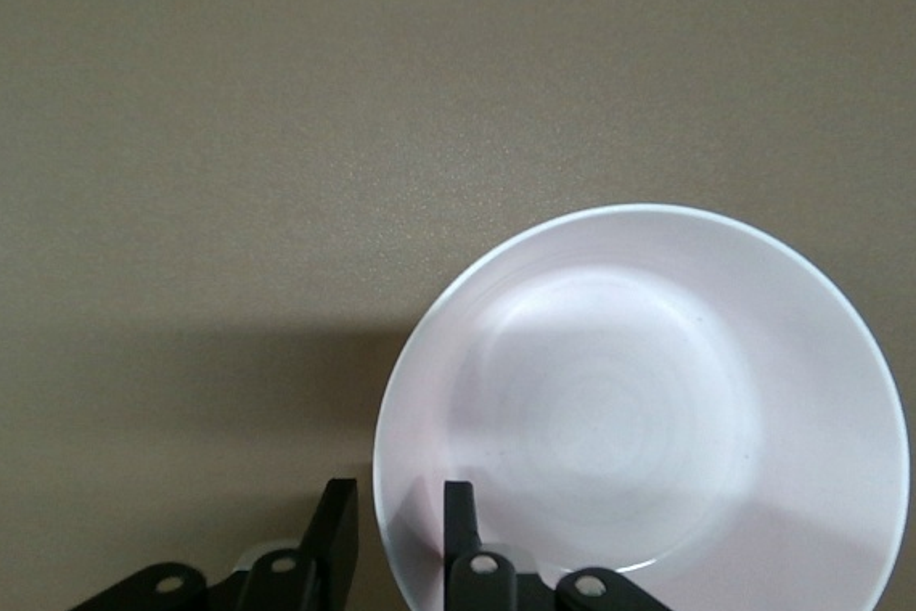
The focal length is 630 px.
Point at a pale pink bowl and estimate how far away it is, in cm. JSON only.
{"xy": [642, 434], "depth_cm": 17.6}
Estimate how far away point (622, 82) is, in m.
0.178
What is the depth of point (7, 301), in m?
0.178
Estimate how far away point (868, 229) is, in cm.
17.7
